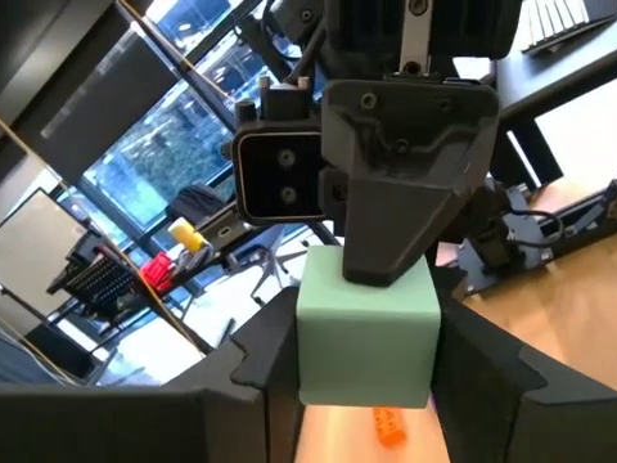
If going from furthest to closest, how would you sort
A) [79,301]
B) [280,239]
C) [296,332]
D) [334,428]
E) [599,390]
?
[280,239] → [79,301] → [334,428] → [296,332] → [599,390]

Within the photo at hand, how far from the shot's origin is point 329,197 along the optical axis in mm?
214

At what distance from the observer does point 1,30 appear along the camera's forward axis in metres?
3.267

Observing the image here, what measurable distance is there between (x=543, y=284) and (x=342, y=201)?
1.436ft

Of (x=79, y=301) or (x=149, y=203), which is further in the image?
(x=149, y=203)

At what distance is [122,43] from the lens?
11.172 feet

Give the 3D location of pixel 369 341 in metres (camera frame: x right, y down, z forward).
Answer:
(0.013, 0.024, 0.089)

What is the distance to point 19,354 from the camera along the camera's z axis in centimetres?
417.2

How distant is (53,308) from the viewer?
13.492 feet

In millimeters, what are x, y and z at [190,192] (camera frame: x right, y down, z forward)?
(-987, -330, 3555)

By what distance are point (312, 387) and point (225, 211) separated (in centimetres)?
210.9

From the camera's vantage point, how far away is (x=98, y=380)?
4.675 meters

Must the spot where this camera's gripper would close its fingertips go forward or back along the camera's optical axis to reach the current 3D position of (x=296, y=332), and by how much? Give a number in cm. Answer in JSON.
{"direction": "back", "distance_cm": 2.4}

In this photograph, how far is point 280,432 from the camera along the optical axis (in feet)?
0.232

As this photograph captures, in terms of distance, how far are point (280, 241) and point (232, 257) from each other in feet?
1.527

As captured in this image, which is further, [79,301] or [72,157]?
[72,157]

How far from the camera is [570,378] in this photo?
0.059m

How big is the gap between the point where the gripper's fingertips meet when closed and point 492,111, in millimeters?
102

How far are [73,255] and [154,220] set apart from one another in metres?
1.925

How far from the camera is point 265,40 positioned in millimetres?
1042

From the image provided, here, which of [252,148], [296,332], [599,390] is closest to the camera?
[599,390]

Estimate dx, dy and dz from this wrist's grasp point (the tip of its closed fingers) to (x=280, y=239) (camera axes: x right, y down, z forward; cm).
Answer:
(-24.7, 5.2, 347.0)

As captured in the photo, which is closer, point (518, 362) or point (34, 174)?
point (518, 362)

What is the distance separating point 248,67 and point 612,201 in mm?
3343

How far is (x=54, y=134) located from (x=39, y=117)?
0.562ft

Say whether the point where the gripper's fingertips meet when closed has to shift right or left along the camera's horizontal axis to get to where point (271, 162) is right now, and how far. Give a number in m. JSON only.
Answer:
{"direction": "left", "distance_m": 0.036}

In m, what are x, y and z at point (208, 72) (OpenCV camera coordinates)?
(-0.831, -1.331, 3.526)
